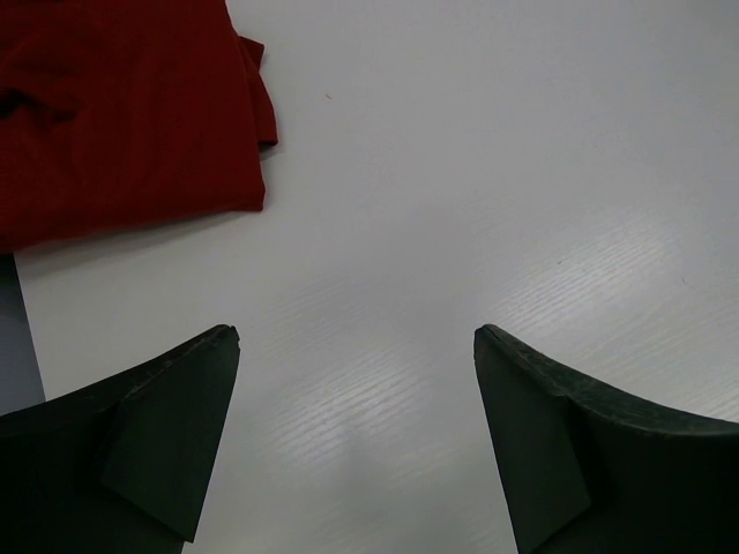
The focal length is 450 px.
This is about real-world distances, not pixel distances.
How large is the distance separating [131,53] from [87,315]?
19.3cm

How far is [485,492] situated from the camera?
0.27 m

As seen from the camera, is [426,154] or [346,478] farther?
[426,154]

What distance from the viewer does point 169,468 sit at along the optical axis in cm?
10.1

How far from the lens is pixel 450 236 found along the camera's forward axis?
32.6cm

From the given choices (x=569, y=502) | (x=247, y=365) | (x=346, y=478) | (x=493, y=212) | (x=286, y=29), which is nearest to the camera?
(x=569, y=502)

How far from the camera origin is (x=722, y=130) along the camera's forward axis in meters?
0.34

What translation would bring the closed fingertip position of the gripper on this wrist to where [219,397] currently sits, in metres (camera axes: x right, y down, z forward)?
(-0.040, 0.018, -0.015)

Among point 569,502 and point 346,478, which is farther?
point 346,478

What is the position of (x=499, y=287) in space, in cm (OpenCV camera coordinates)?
(8.7, 0.3, 31.0)

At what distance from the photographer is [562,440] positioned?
8.3 cm

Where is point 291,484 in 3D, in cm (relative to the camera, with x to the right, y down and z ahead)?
(-5.0, 12.4, 27.8)

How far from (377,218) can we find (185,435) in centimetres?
24.6

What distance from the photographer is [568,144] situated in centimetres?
34.4

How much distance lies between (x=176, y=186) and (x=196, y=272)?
0.06m

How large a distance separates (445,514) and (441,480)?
0.02 m

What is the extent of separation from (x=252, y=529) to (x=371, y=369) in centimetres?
12.0

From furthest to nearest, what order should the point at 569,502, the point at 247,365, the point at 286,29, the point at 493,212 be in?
1. the point at 286,29
2. the point at 493,212
3. the point at 247,365
4. the point at 569,502

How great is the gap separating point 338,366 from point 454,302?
89 millimetres

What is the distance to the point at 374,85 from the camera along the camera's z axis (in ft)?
1.24

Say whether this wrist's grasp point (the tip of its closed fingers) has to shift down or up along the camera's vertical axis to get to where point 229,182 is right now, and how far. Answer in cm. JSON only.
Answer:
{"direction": "up", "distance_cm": 8.8}

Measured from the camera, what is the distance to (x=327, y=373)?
29.9 cm

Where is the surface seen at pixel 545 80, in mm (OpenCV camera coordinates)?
(141, -166, 366)

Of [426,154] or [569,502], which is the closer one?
[569,502]

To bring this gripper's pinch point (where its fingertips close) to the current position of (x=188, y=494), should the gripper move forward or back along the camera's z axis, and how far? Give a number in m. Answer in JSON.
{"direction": "back", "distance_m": 0.038}

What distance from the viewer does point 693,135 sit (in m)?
0.34

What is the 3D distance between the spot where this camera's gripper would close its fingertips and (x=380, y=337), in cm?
15.7
